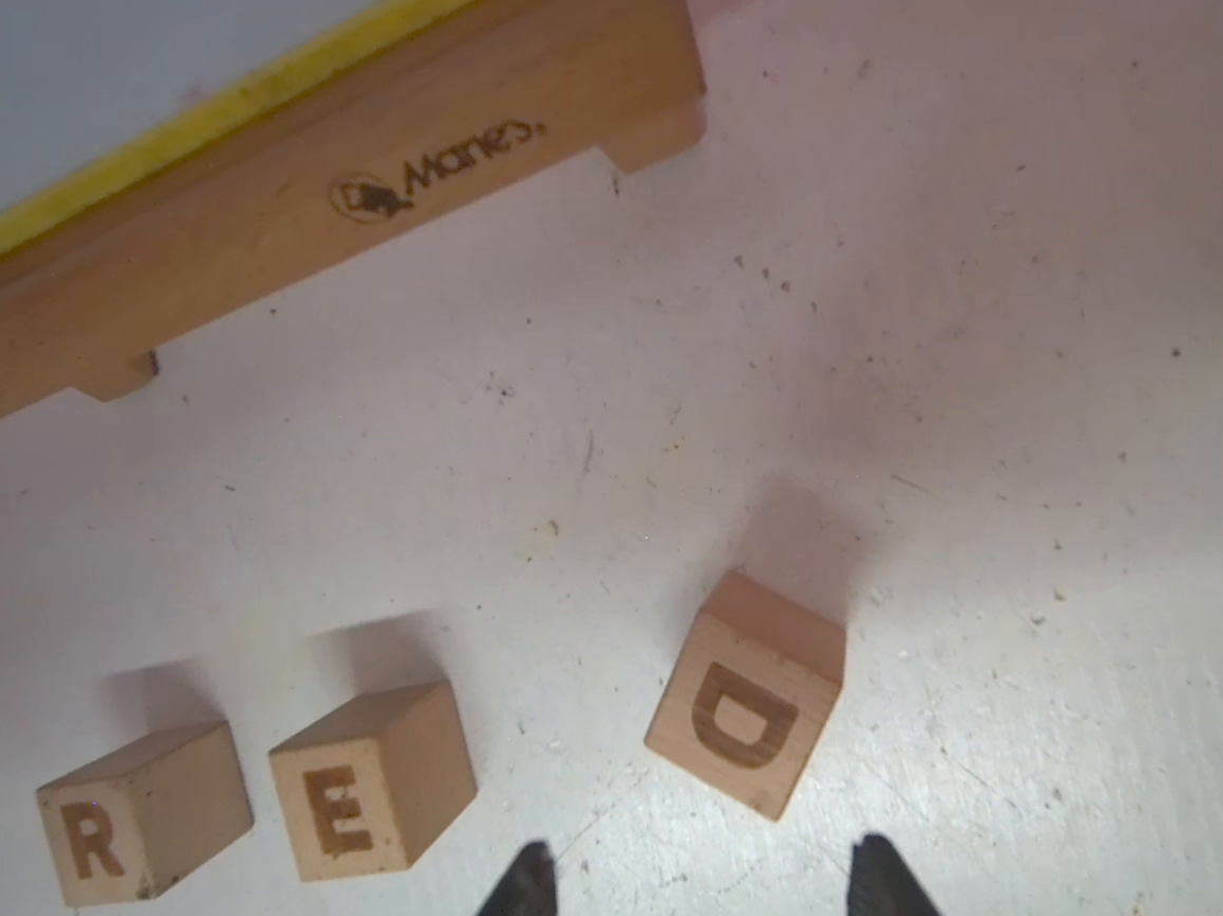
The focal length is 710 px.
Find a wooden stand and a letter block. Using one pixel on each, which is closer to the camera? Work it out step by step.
Wooden stand: at (565, 65), depth ≈ 11.3 cm
Letter block: at (756, 683), depth ≈ 13.8 cm
Comparison: 11.3 < 13.8
Closer to the camera: wooden stand
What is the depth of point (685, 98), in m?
0.119
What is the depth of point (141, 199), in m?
0.130
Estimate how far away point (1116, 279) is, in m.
0.146
